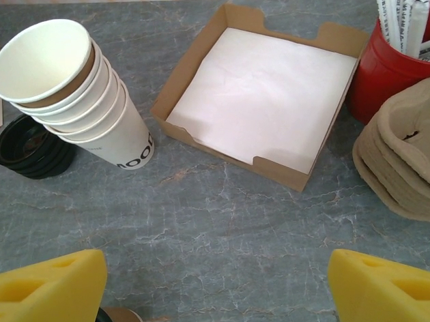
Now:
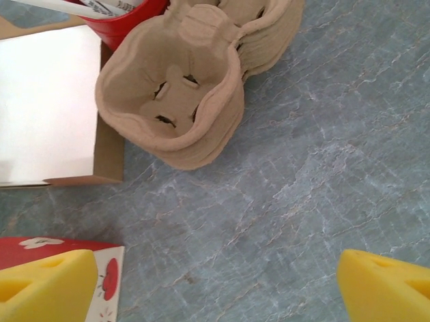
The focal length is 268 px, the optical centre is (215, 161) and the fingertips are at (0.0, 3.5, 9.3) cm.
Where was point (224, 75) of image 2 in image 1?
out of view
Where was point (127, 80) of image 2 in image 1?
[405, 115]
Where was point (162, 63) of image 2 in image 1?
out of view
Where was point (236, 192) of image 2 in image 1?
[419, 259]
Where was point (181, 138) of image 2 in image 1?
out of view
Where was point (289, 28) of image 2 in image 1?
out of view
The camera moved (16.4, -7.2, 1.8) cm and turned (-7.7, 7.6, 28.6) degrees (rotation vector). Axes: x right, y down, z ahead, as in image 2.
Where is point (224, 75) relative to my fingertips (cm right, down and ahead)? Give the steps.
Same point in image 1: out of view, so can't triangulate
Depth ≈ 21.9 cm
Right of the camera = (x - centre x) · depth / focal length = (224 - 215) · 21.9 / 268 = 0.7 cm
Down from the camera = (y - centre y) · depth / focal length = (75 - 161) · 21.9 / 268 = -7.0 cm
From the fingertips = (right, down, depth) - fingertips = (0.7, -7.0, 21.9) - (0.0, 3.5, 9.3) = (0.7, -10.5, 12.6) cm
Between the fingers? no
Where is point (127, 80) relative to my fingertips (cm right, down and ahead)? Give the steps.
Same point in image 1: (405, 115)
Lens distortion: small
Without the rotation = (405, 115) rotated by (7.7, -7.6, -28.6) degrees = (314, 7)
Shift in x = 314 - 127 = 187 px
Pixels from centre = 314 - 215 = 99 px
Depth = (focal length · move right - pixels from centre · move ahead) / shift = (268 · 16.4 - 99 · 1.8) / 187 = (4395.2 - 178.2) / 187 = 4217 / 187 = 22.6 cm
Right of the camera = (x - centre x) · depth / focal length = (127 - 215) · 22.6 / 268 = -7.4 cm
Down from the camera = (y - centre y) · depth / focal length = (80 - 161) · 22.6 / 268 = -6.8 cm
From the fingertips = (right, down, depth) - fingertips = (-7.4, -6.8, 22.6) - (0.0, 3.5, 9.3) = (-7.4, -10.3, 13.3) cm
Between the fingers? no
